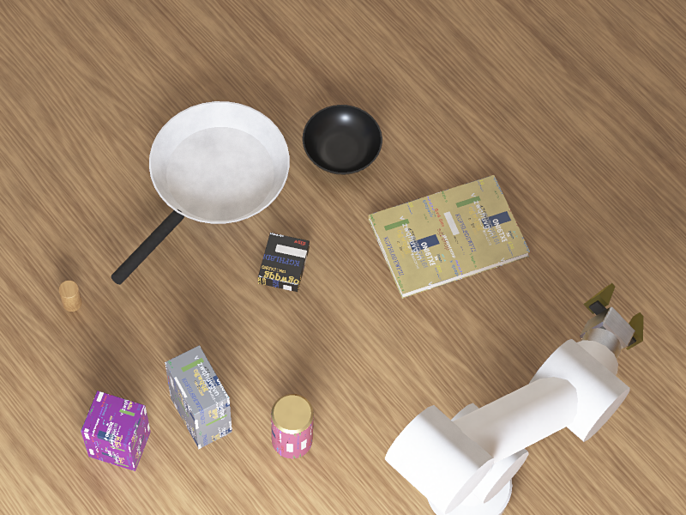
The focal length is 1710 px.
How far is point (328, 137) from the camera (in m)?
2.999
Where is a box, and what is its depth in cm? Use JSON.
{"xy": [116, 430], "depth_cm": 262.6}
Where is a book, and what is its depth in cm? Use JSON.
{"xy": [448, 236], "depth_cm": 290.5}
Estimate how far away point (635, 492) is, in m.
2.732
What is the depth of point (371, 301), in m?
2.866
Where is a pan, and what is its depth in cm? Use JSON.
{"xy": [213, 169], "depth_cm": 296.5}
